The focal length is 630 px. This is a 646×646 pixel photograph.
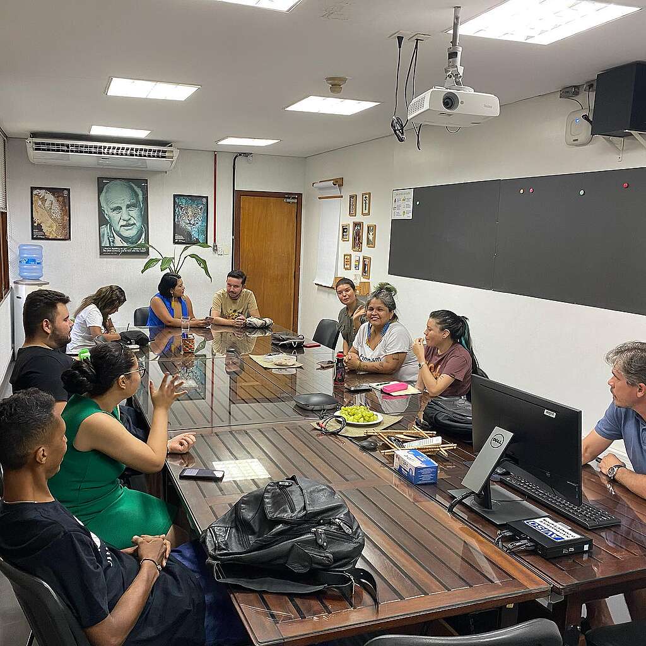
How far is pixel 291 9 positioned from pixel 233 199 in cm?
587

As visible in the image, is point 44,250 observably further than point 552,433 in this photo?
Yes

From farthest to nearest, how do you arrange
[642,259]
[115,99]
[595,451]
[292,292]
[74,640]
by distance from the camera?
[292,292] → [115,99] → [642,259] → [595,451] → [74,640]

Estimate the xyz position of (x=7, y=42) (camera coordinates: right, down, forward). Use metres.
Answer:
(-1.73, -1.54, 3.44)

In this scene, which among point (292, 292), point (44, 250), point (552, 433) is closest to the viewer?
point (552, 433)

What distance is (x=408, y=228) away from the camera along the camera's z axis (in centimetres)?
618

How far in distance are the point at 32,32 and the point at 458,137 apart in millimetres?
3449

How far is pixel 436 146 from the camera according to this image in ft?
18.8

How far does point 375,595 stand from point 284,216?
7648mm

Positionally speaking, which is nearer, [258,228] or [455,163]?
[455,163]

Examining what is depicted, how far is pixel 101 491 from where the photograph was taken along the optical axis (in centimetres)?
222

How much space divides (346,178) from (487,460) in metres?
5.91

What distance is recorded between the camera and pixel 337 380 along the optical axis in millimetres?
3691

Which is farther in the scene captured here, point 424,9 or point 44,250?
point 44,250

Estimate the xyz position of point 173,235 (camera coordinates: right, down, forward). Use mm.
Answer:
(-1977, -1158, 8297)

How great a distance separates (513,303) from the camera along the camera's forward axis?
4.80 m

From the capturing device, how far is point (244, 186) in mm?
8570

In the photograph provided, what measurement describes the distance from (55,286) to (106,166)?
1.62m

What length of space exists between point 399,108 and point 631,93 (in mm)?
1887

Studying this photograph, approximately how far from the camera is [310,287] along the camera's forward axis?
8758 mm

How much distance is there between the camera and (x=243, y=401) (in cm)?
329

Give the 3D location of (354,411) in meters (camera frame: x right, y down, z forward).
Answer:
(0.15, 0.42, 2.99)

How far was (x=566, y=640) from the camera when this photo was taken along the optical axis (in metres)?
1.77
